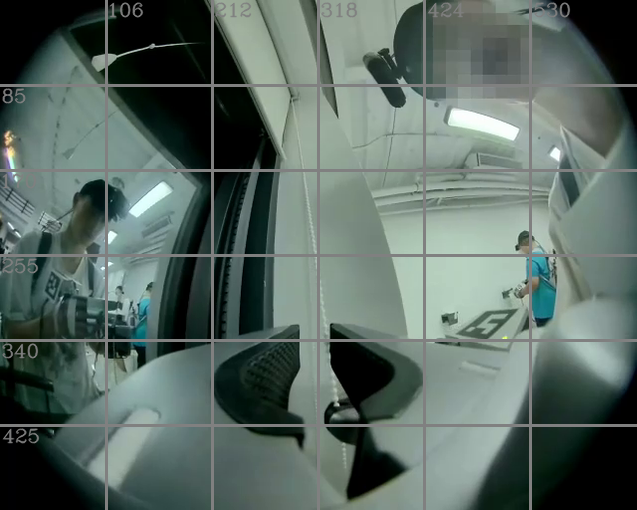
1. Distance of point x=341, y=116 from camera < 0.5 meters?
Nope.
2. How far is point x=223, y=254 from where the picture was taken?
0.23 meters.
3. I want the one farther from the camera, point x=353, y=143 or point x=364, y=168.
Point x=364, y=168.
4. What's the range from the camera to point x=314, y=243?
0.29 meters.
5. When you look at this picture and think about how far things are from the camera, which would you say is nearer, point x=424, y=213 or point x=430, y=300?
Point x=430, y=300.
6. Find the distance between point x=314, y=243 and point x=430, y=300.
2.09 meters.
